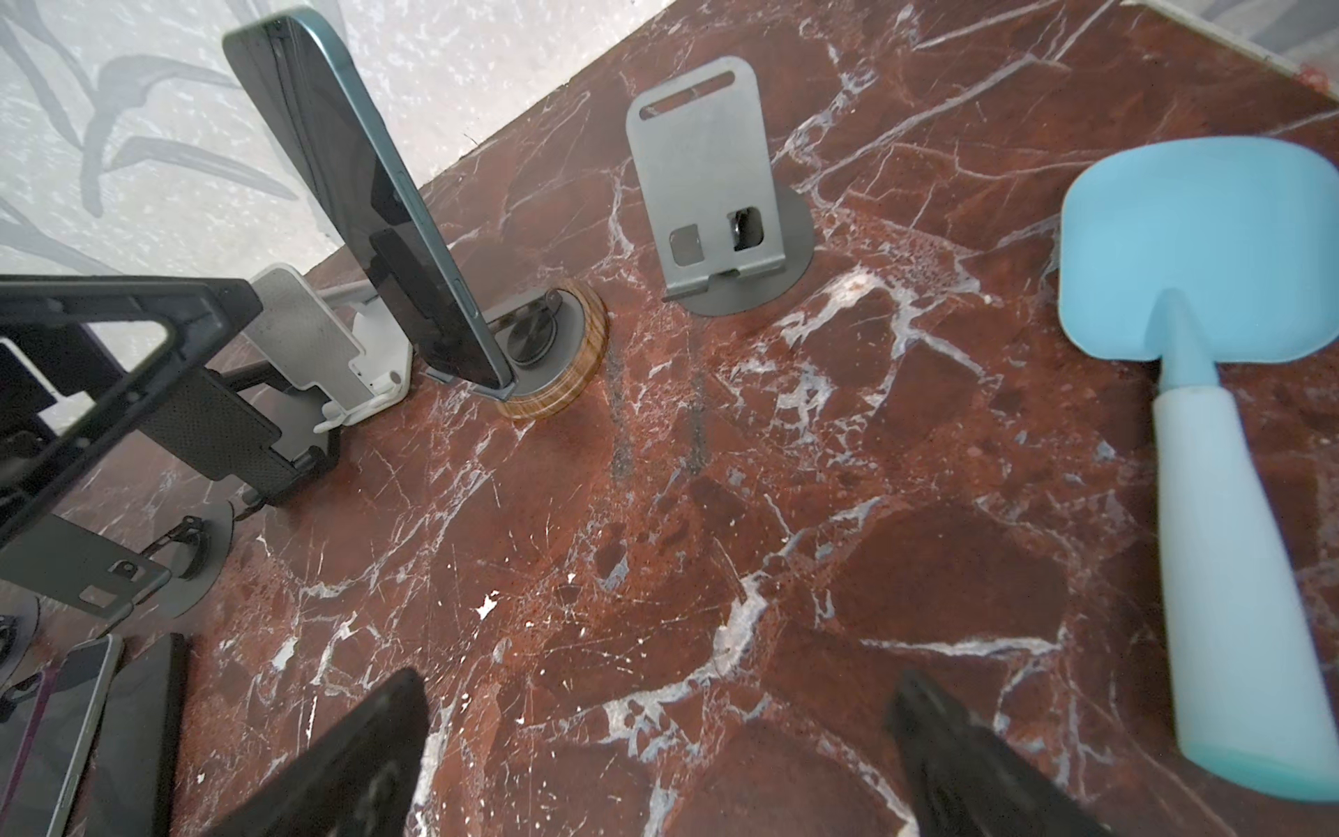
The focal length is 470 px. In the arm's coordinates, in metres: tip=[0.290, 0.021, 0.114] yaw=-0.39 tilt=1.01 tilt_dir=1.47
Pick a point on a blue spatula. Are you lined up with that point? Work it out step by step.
Blue spatula: pixel (1194, 290)
Spot straight below the gripper: (765, 687)
Gap right in the picture ≈ 0.165 m
Gap up in the picture ≈ 0.112 m
Picture right, in the arm's axes = (cos(yaw), sin(yaw)) = (cos(-0.39), sin(-0.39)) = (0.925, -0.380)
Picture up, in the arm's axes = (-sin(yaw), cos(yaw)) = (0.380, 0.925)
Move = gap right × picture right + gap up × picture up = 0.165 × (0.925, -0.380) + 0.112 × (0.380, 0.925) = (0.195, 0.041) m
Goal = tip + move = (0.290, 0.021) + (0.195, 0.041) = (0.485, 0.062) m
Distance to move = √(0.195² + 0.041²) = 0.199 m
Lined up (within 0.02 m)? 0.199 ≥ 0.02, so no
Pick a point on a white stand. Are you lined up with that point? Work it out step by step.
White stand: pixel (340, 347)
Spot straight below the gripper: (765, 687)
Gap right in the picture ≈ -0.246 m
Gap up in the picture ≈ 0.188 m
Picture right, in the arm's axes = (cos(yaw), sin(yaw)) = (cos(-0.39), sin(-0.39)) = (0.925, -0.380)
Picture up, in the arm's axes = (-sin(yaw), cos(yaw)) = (0.380, 0.925)
Move = gap right × picture right + gap up × picture up = -0.246 × (0.925, -0.380) + 0.188 × (0.380, 0.925) = (-0.156, 0.267) m
Goal = tip + move = (0.290, 0.021) + (-0.156, 0.267) = (0.134, 0.288) m
Distance to move = √((-0.156)² + 0.267²) = 0.309 m
Lined up (within 0.02 m)? 0.309 ≥ 0.02, so no
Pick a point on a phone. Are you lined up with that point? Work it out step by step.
Phone: pixel (377, 210)
Spot straight below the gripper: (765, 687)
Gap right in the picture ≈ -0.108 m
Gap up in the picture ≈ 0.160 m
Picture right, in the arm's axes = (cos(yaw), sin(yaw)) = (cos(-0.39), sin(-0.39)) = (0.925, -0.380)
Picture up, in the arm's axes = (-sin(yaw), cos(yaw)) = (0.380, 0.925)
Move = gap right × picture right + gap up × picture up = -0.108 × (0.925, -0.380) + 0.160 × (0.380, 0.925) = (-0.039, 0.189) m
Goal = tip + move = (0.290, 0.021) + (-0.039, 0.189) = (0.251, 0.210) m
Distance to move = √((-0.039)² + 0.189²) = 0.193 m
Lined up (within 0.02 m)? 0.193 ≥ 0.02, so no
